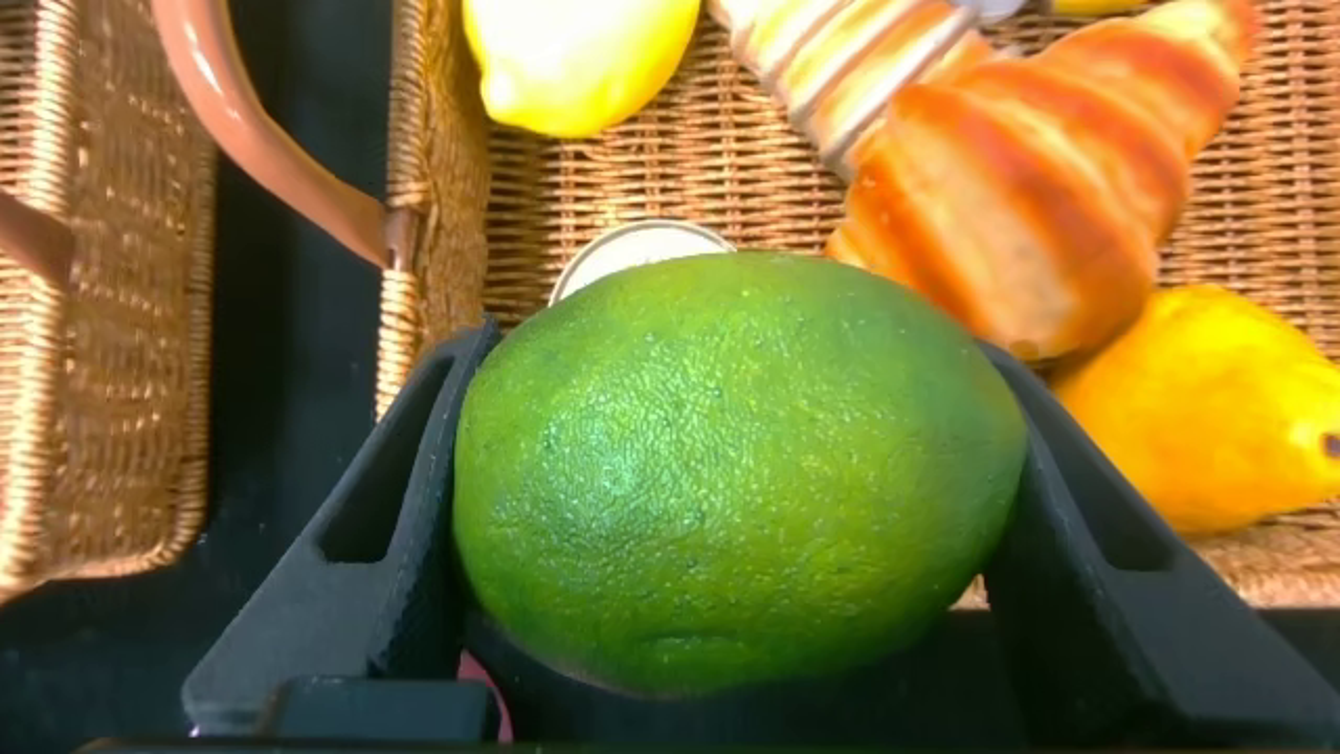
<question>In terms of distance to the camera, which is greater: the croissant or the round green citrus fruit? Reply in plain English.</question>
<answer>Of the croissant and the round green citrus fruit, the one sitting further away is the croissant.</answer>
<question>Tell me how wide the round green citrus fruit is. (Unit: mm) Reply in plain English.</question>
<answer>The physical width of the round green citrus fruit comes out to 73 mm.</answer>
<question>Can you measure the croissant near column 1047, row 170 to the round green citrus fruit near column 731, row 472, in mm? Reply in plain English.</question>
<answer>The distance of the croissant from the round green citrus fruit is about 131 mm.</answer>
